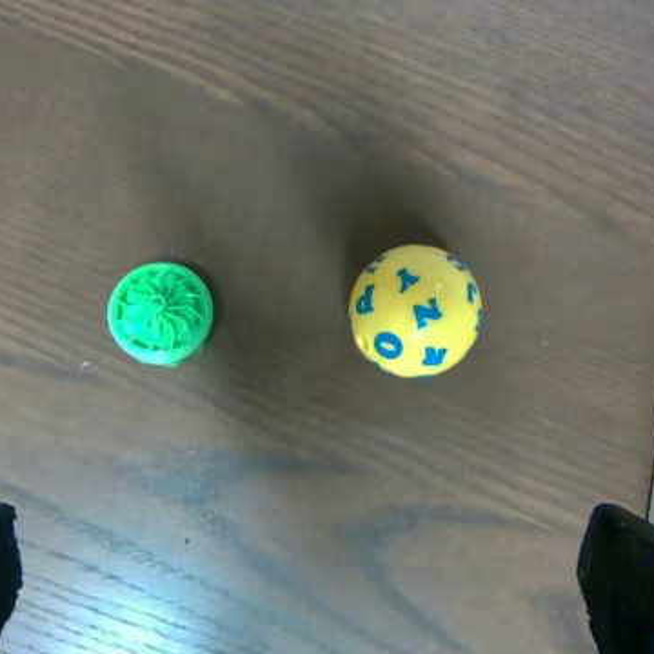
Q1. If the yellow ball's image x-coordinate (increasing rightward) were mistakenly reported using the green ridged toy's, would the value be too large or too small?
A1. too small

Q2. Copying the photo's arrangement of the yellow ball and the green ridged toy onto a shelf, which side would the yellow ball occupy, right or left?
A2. right

